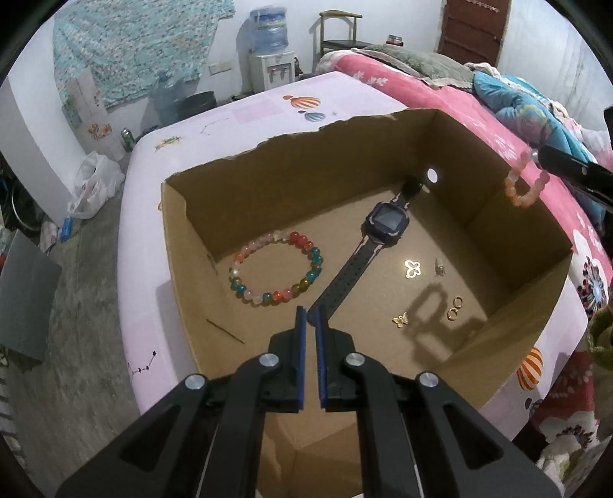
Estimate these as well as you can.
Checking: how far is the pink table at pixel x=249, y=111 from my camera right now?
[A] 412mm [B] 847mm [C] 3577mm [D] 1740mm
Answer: A
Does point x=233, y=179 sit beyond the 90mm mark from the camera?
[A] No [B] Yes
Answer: B
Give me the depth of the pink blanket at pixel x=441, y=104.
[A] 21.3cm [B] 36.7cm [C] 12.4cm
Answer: B
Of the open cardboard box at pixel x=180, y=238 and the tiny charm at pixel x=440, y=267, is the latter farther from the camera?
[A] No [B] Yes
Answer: B
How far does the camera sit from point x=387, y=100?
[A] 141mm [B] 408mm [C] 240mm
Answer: B
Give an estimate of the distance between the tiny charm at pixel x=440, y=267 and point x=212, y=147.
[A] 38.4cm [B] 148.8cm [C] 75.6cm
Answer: A
